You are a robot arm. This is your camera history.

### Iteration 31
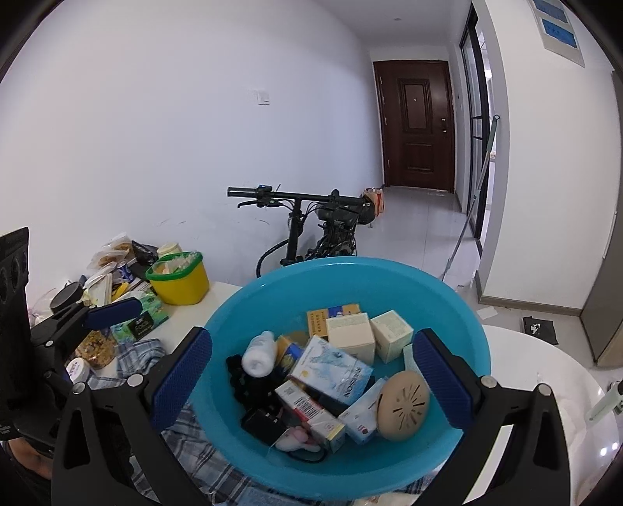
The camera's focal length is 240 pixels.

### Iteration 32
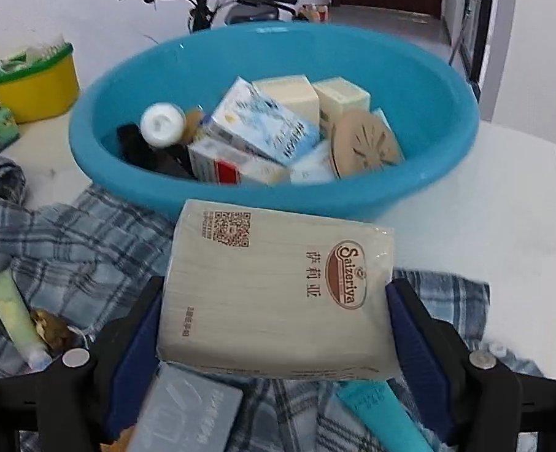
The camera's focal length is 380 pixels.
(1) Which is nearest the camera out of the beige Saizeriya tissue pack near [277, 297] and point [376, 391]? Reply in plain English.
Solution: The beige Saizeriya tissue pack near [277, 297].
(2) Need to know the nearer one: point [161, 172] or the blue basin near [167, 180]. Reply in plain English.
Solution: Looks like the blue basin near [167, 180].
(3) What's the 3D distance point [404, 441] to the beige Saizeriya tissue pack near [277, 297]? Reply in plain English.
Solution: Roughly 0.132 meters in a straight line.
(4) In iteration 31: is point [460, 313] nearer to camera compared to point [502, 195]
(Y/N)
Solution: Y
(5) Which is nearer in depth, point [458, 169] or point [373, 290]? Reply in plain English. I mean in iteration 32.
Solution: I'd say point [373, 290].
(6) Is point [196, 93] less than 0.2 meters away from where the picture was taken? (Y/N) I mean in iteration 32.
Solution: N
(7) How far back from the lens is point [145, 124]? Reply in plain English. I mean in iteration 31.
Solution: Estimated at 0.571 meters.
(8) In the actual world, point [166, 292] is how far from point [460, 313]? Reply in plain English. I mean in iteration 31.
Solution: roughly 0.549 meters
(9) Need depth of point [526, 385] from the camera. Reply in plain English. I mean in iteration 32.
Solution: Approximately 0.069 meters.
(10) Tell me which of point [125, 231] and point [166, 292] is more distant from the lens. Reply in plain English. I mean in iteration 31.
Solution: The farther one is point [125, 231].
